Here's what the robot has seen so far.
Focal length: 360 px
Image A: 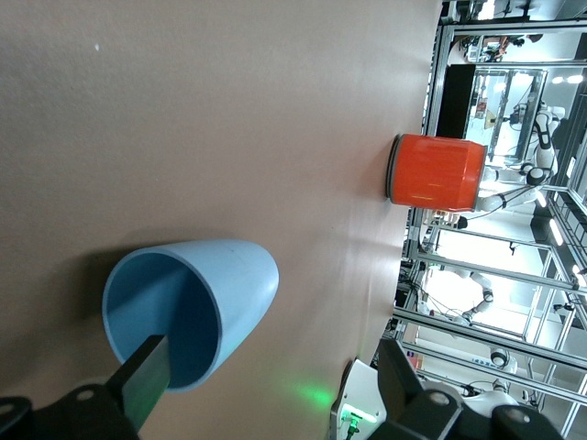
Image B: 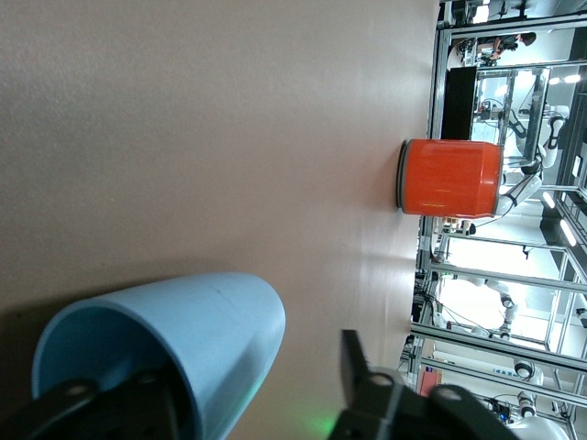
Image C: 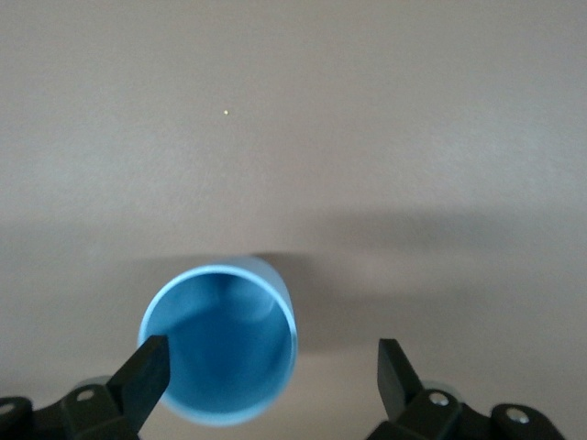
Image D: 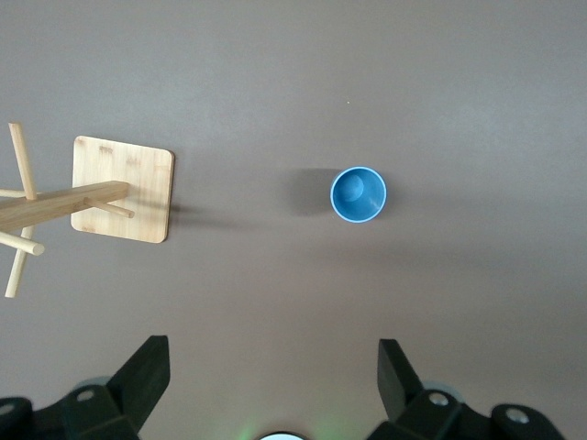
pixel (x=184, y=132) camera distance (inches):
23
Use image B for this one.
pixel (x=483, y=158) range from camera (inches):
28
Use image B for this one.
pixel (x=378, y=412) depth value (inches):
4
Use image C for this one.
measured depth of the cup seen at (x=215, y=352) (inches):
9
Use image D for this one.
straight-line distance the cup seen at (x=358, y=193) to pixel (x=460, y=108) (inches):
9
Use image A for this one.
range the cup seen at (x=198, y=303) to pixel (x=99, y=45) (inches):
6
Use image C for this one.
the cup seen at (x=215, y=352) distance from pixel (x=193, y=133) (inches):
6
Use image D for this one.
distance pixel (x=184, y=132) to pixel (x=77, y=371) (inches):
20
